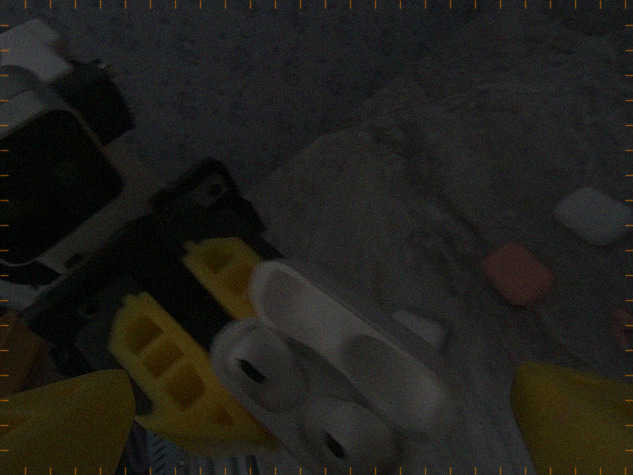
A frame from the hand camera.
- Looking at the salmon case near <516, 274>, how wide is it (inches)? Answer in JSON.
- {"answer_in": 2.3}
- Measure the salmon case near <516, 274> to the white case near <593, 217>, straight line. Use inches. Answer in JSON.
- {"answer_in": 3.4}
